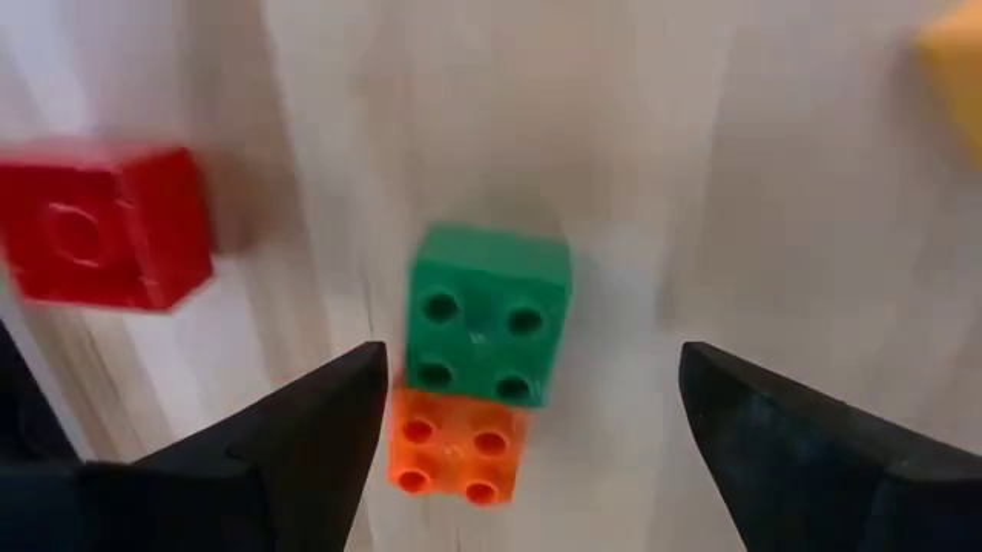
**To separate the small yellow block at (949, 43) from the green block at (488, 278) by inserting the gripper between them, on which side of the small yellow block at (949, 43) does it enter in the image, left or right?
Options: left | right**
left

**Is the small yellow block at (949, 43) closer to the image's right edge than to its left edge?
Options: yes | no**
yes

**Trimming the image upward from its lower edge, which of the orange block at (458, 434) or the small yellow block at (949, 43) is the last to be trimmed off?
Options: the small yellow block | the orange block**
the small yellow block

